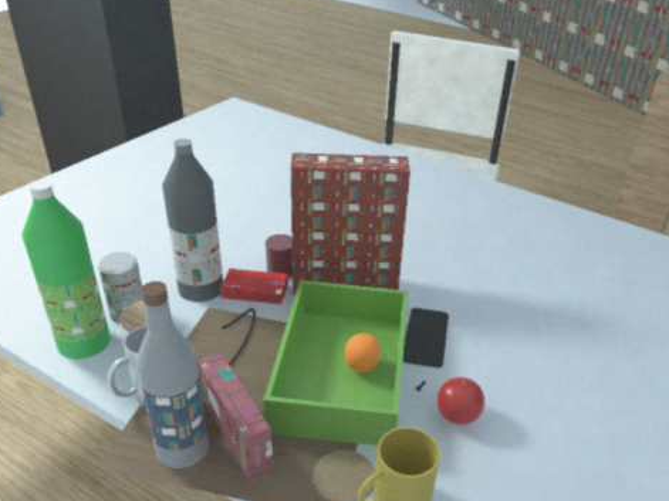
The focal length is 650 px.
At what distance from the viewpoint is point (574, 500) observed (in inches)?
35.85

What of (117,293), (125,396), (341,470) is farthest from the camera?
(117,293)

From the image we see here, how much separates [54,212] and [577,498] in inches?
34.62

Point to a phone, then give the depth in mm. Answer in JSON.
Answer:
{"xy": [426, 338], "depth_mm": 1184}

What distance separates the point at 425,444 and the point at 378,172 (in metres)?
0.481

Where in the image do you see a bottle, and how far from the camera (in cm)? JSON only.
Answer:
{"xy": [171, 385], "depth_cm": 85.9}

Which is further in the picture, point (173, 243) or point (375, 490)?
point (173, 243)

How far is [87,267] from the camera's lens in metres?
1.069

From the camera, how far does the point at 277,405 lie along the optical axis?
0.968 m

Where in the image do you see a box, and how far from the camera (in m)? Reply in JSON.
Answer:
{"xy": [236, 416], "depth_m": 0.917}

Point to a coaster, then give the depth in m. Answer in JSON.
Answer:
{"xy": [341, 476], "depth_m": 0.938}

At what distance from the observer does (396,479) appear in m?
0.826

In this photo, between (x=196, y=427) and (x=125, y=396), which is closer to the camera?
(x=196, y=427)

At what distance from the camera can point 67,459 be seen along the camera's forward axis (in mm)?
1769

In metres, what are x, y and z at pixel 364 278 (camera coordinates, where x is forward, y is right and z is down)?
(1.272, 0.058, 0.056)

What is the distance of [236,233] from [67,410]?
2.820 ft

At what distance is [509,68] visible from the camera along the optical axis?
2.083m

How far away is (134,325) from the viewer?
41.43 inches

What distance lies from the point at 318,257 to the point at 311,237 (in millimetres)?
46

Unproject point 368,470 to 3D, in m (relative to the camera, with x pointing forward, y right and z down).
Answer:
(0.946, 0.050, 0.324)

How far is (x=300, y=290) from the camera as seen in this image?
118.7 centimetres
